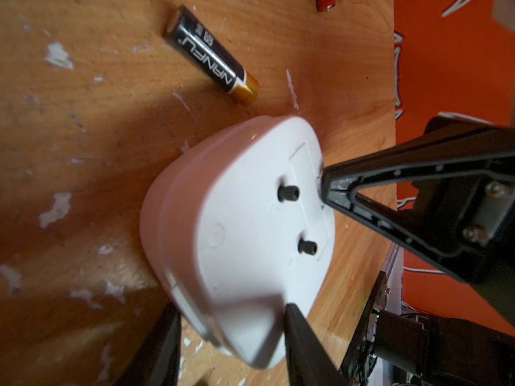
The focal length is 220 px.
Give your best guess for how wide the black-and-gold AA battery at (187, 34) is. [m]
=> 0.013
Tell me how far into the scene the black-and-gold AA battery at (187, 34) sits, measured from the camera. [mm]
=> 86
